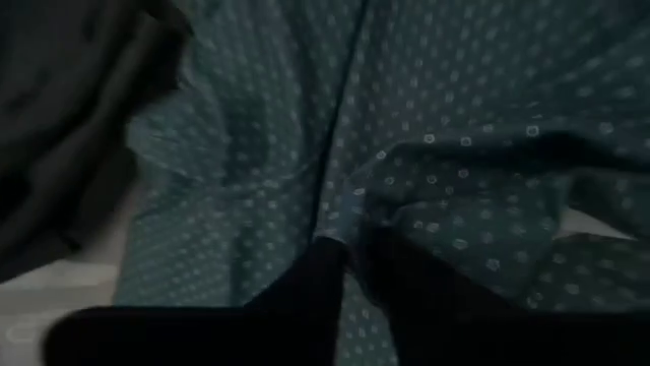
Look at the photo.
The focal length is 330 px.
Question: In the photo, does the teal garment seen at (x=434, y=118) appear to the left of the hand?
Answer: No

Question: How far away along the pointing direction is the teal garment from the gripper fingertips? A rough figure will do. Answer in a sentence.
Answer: The gripper's remaining advance to be level with the teal garment is 2 inches.

